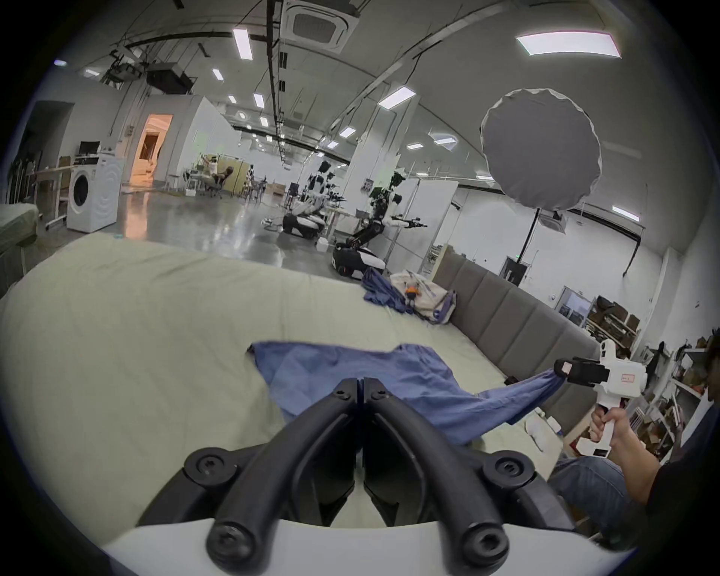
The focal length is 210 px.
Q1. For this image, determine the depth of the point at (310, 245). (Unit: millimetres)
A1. About 3707 mm.

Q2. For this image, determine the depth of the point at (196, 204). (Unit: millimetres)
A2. About 3644 mm.

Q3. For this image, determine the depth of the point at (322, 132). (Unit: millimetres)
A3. About 6244 mm.

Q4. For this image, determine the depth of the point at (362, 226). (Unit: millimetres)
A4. About 2833 mm.

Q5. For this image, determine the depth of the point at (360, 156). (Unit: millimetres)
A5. About 5357 mm.

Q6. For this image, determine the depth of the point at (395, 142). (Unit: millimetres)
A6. About 5357 mm.

